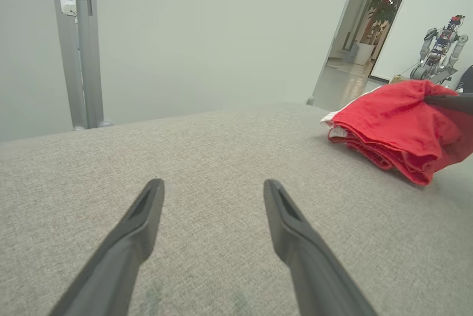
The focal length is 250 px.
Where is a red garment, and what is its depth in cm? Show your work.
Pixel: (415, 137)
Edges: (373, 90), (436, 171)
Apparent size = sqrt((436 - 373)^2 + (171 - 90)^2) = 103 px
Physical size ≈ 13.0 cm
Depth = focal length * physical size / apparent size = 250 * 13.0 / 103 = 31.6 cm
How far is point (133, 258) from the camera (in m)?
0.074
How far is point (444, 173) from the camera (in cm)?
35.1
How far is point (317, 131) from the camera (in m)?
0.392
